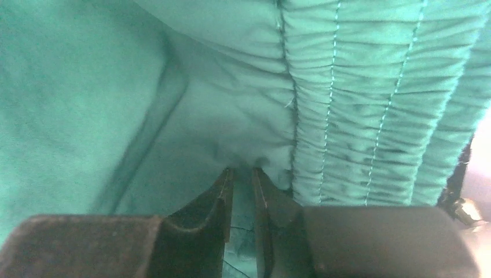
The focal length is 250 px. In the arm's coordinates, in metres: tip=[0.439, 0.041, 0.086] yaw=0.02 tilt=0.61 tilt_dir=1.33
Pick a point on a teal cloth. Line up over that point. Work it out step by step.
Teal cloth: pixel (173, 87)
Spot straight below the gripper: (242, 173)
Error right in the picture ≈ -0.036 m
Error up in the picture ≈ 0.051 m
Picture right, in the arm's axes = (cos(yaw), sin(yaw)) = (cos(0.02), sin(0.02)) = (1.000, 0.020)
Picture up, in the arm's axes = (-sin(yaw), cos(yaw)) = (-0.020, 1.000)
Move = error right * picture right + error up * picture up = -0.036 * (1.000, 0.020) + 0.051 * (-0.020, 1.000) = (-0.037, 0.050) m
Goal = tip + move = (0.439, 0.041) + (-0.037, 0.050) = (0.402, 0.091) m
Length of the move = sqrt((-0.037)^2 + 0.050^2) = 0.062 m
Lined up before the move (within 0.02 m)? 0.062 >= 0.02, so no
